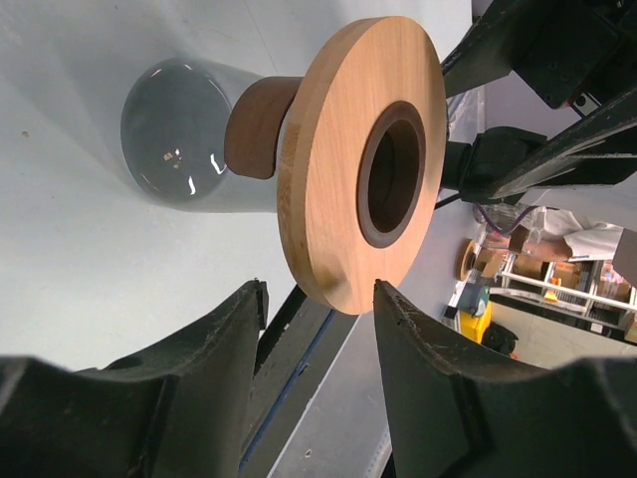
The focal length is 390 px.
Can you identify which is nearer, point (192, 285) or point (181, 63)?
point (181, 63)

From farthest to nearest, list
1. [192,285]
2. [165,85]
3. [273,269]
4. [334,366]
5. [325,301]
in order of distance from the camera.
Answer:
1. [334,366]
2. [273,269]
3. [192,285]
4. [165,85]
5. [325,301]

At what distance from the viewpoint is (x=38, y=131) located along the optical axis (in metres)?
0.177

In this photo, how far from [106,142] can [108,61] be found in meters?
0.041

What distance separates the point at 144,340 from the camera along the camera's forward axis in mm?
251

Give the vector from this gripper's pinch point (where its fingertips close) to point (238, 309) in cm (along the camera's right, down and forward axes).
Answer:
(-2.2, 0.1, -3.9)

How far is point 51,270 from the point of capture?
19.6 cm

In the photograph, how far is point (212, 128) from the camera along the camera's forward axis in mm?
256

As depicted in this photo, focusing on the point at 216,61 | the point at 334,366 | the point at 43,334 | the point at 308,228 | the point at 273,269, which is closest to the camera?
the point at 308,228

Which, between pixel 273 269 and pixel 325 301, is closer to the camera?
pixel 325 301

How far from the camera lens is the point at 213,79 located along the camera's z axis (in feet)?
0.810

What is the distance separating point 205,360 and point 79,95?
17.4 centimetres

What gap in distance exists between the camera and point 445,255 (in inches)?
30.35

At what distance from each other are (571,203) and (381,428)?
1.614 ft

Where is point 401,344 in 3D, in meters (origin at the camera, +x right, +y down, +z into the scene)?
(0.020, 0.025, 0.097)

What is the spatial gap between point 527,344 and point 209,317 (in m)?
4.924

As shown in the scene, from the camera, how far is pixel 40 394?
1.45 inches

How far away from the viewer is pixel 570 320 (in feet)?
12.586

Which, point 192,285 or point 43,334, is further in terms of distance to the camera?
point 192,285

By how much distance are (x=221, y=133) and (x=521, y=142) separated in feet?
1.133

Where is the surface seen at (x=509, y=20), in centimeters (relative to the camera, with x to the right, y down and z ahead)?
(9.6, -11.3, 19.7)

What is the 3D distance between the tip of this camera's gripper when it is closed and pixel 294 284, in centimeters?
22.9

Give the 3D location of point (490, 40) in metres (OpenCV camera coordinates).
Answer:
(0.089, -0.106, 0.203)

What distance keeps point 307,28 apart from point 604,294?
4.310 metres

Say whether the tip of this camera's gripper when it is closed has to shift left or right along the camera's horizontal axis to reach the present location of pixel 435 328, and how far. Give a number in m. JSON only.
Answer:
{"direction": "right", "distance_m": 0.030}

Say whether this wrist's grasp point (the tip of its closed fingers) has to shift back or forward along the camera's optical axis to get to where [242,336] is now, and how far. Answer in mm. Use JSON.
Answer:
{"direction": "back", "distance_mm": 39}

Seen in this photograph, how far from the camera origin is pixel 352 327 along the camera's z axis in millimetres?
494
